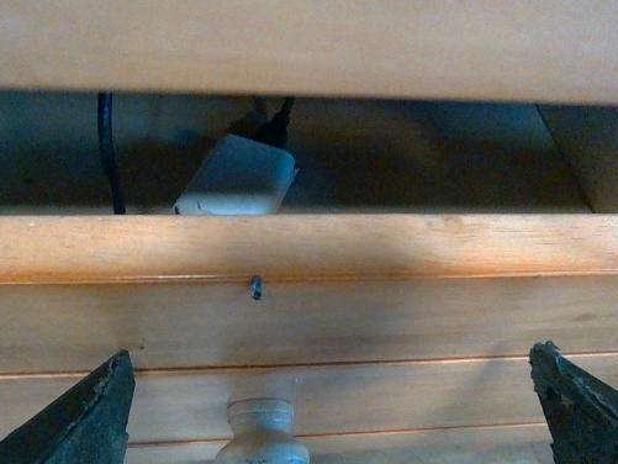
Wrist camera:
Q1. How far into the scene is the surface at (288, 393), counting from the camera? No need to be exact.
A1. 12 cm

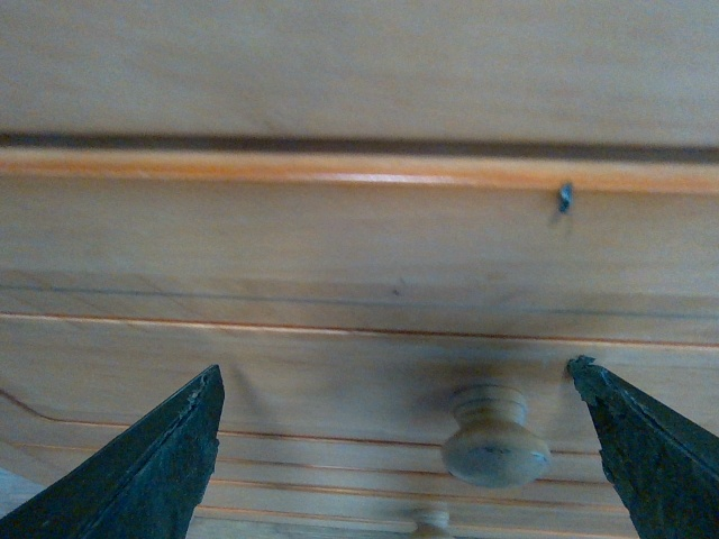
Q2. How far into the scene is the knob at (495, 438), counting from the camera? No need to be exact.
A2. 10 cm

